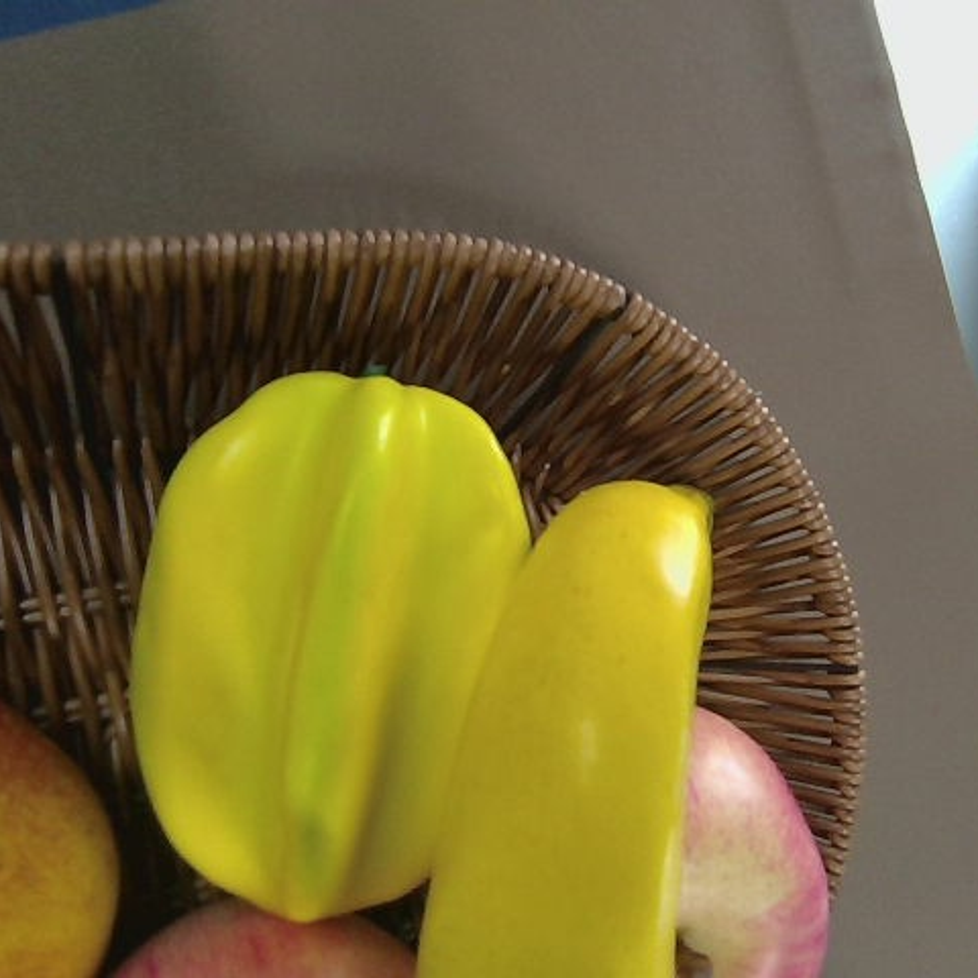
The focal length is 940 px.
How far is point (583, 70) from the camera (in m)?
0.240
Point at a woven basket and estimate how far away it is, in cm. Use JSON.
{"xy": [82, 357], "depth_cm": 17.5}
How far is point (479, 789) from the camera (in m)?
0.151
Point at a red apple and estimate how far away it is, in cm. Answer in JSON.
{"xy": [227, 938], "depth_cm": 17.2}
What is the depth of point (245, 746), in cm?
16.3
